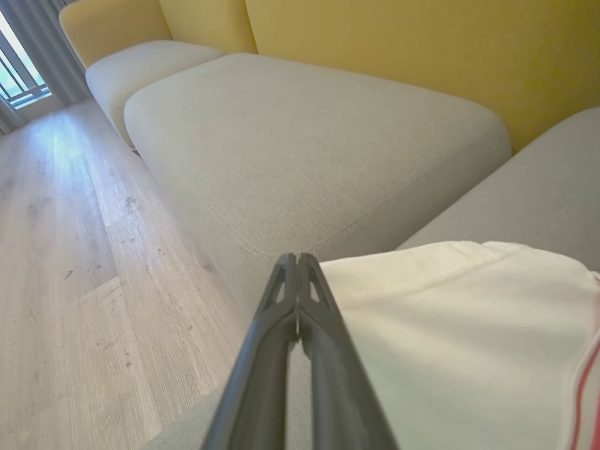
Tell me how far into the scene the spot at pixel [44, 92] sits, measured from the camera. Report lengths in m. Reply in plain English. The z-distance from the camera to the spot at pixel [44, 92] is 2.6 metres.
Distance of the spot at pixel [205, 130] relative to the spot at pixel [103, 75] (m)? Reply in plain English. The distance of the spot at pixel [103, 75] from the spot at pixel [205, 130] is about 1.2 metres.
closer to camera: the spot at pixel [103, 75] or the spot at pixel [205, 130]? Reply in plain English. Of the spot at pixel [103, 75] and the spot at pixel [205, 130], the one in front from the camera's view is the spot at pixel [205, 130].
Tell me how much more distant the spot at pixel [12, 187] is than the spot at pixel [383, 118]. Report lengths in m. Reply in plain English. Depth-wise, the spot at pixel [12, 187] exceeds the spot at pixel [383, 118] by 1.0 metres.
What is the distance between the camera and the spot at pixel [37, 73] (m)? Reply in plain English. The distance from the camera to the spot at pixel [37, 73] is 2.5 metres.
